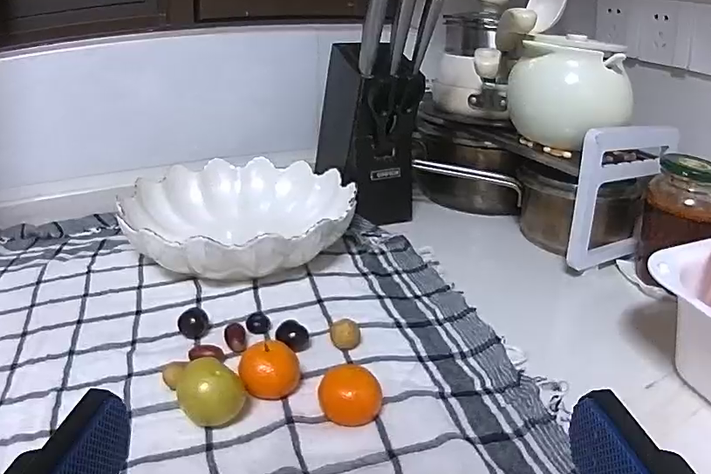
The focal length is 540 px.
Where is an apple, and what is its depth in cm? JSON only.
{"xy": [208, 389], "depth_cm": 34.4}
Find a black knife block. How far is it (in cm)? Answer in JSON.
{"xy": [368, 149], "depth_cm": 67.4}
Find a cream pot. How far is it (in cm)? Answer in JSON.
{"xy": [567, 86], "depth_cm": 54.1}
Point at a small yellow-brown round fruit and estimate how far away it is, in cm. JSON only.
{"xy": [344, 331], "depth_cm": 44.9}
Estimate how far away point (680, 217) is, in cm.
49.7
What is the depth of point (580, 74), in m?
0.534
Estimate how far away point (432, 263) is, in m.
0.604
